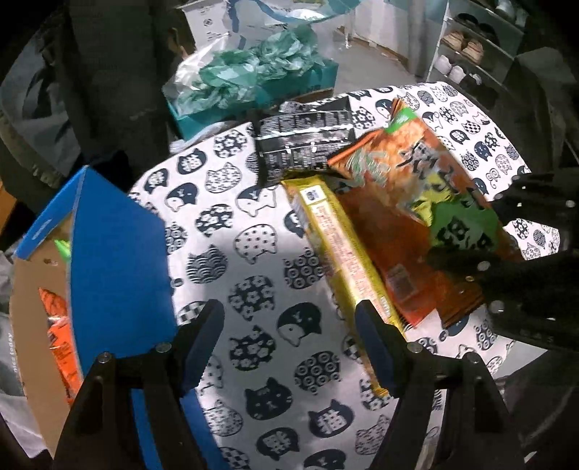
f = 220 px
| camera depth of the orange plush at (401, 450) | Not in this picture. |
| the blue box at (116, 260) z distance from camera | 11.7 centimeters. |
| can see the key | False. |
